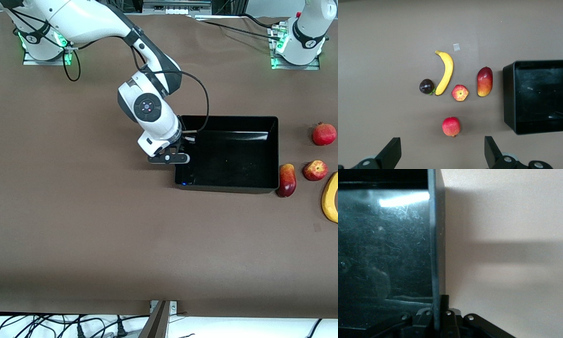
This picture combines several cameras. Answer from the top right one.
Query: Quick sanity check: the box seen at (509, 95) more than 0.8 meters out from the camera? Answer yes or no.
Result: No.
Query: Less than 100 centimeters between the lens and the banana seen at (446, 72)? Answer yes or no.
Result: Yes.
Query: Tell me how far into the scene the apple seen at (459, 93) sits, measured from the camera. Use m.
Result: 0.562 meters.
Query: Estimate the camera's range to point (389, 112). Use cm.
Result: 64.3 centimeters.
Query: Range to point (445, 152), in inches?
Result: 25.3 inches.
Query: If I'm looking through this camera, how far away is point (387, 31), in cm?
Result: 61.3 centimeters.
